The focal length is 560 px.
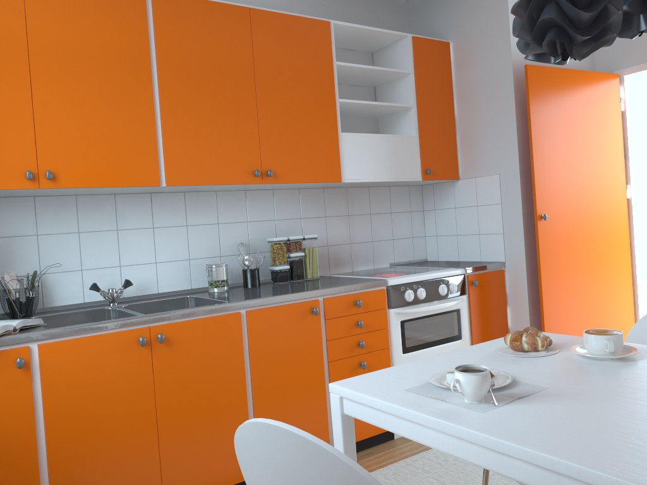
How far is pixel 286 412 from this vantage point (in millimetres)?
2604

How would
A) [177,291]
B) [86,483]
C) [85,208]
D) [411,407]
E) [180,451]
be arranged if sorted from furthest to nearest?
[177,291] → [85,208] → [180,451] → [86,483] → [411,407]

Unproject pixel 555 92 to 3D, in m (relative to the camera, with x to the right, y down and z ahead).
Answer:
(1.50, -0.87, 3.38)

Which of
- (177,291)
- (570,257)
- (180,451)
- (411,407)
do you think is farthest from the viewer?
(570,257)

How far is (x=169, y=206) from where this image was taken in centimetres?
302

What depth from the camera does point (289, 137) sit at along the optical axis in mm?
3020

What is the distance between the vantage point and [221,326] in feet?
7.99

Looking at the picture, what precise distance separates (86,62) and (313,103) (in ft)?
3.93

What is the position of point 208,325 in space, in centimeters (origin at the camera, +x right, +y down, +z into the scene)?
(-42, 38, 240)

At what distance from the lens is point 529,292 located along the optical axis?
340 cm

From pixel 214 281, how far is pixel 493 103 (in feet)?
6.71

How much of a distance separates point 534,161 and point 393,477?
1.94 m

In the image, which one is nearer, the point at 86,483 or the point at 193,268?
the point at 86,483

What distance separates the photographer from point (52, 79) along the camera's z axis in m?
2.38

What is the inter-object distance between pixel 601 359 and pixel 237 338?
148 cm

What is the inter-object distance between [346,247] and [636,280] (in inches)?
76.3

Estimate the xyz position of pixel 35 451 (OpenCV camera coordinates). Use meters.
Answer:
(-0.98, 0.78, 2.02)

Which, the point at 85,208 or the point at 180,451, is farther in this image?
the point at 85,208

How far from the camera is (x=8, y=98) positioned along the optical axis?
2.28m

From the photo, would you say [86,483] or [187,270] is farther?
[187,270]

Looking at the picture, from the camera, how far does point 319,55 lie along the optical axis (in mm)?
3147

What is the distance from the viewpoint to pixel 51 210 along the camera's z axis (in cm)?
269

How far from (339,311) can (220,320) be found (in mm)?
643
